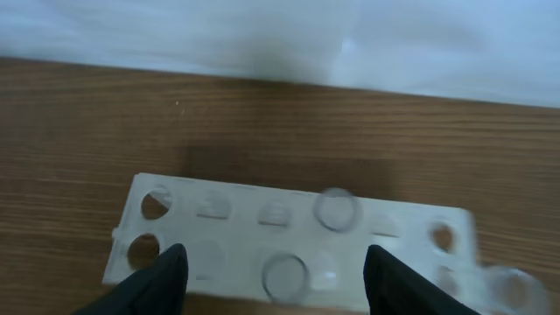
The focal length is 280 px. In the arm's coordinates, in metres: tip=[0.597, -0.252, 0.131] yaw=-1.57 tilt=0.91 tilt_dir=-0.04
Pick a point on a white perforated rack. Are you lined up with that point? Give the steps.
White perforated rack: pixel (246, 227)
Where the gripper would land if lowered vertically: (270, 272)
Error right in the image ≈ -0.013 m
Error up in the image ≈ 0.021 m
Image right, in the arm's axes = (cos(yaw), sin(yaw)) = (cos(-1.57), sin(-1.57)) = (0.001, -1.000)
Image up, in the arm's axes = (-sin(yaw), cos(yaw)) = (1.000, 0.001)
Move = error right × image right + error up × image up = -0.013 × (0.001, -1.000) + 0.021 × (1.000, 0.001) = (0.021, 0.013) m
New position = tip + move = (0.597, -0.252) + (0.021, 0.013) = (0.618, -0.239) m
Length of the move = √(0.021² + 0.013²) = 0.025 m
Lined up (within 0.02 m)? 0.025 ≥ 0.02, so no
